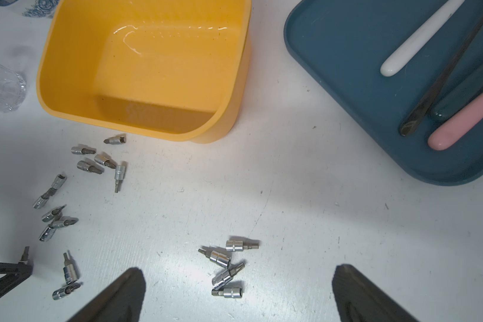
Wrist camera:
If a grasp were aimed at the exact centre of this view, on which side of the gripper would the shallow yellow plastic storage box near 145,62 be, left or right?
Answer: left
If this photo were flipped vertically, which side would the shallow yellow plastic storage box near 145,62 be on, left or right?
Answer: left
